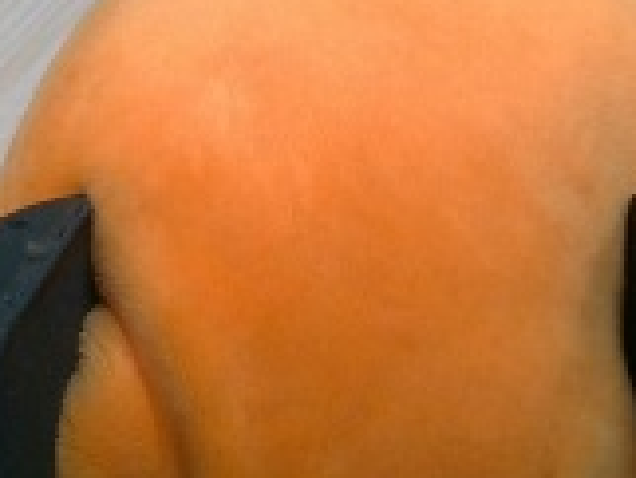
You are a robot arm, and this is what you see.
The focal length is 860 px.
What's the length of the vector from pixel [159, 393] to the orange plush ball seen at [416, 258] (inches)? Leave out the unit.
1.1
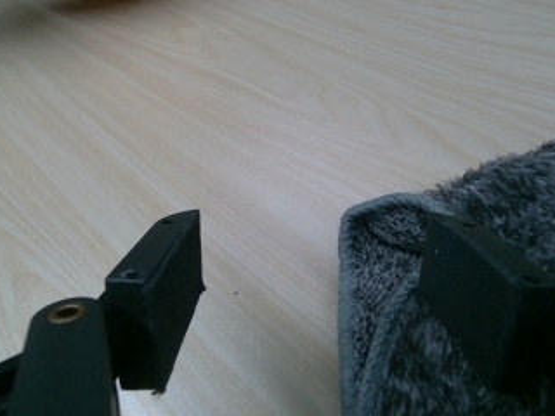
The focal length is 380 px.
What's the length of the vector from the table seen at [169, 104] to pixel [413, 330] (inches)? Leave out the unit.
7.2
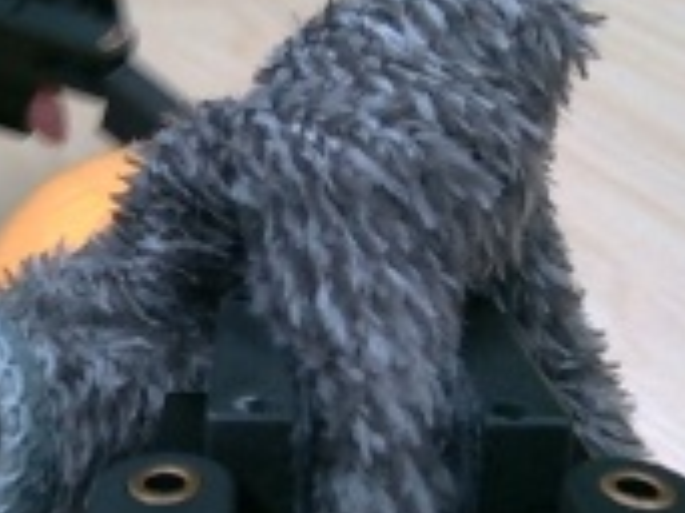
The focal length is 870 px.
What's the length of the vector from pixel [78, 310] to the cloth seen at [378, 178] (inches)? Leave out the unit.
1.5
